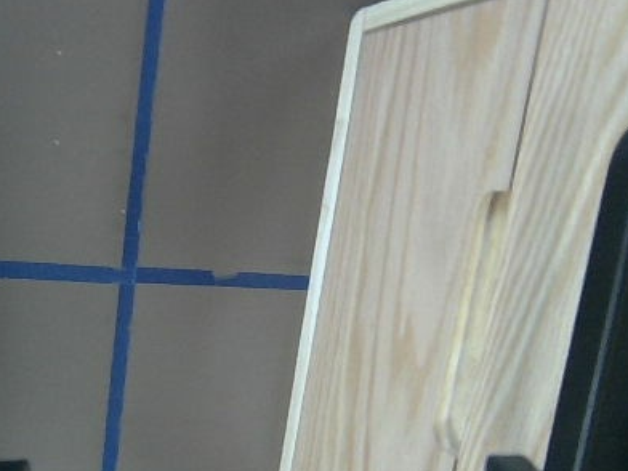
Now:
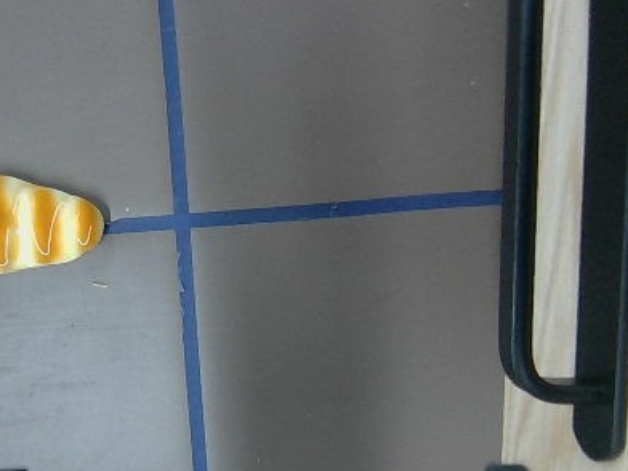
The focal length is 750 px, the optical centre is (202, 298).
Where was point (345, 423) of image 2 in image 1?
out of view
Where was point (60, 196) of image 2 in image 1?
out of view
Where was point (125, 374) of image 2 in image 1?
out of view
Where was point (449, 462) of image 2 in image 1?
out of view
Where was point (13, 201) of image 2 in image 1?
out of view
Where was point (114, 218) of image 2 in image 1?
out of view
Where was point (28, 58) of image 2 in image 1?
out of view
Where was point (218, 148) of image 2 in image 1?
out of view
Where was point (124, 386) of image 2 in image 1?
out of view
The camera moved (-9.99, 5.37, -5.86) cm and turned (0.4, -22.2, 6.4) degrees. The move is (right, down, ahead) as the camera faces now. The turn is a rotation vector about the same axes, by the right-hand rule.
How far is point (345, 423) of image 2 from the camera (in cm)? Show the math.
In image 1: out of view, so can't triangulate
Depth: about 51.1 cm
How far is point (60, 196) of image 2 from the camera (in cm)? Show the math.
In image 1: out of view, so can't triangulate
Depth: about 47.1 cm
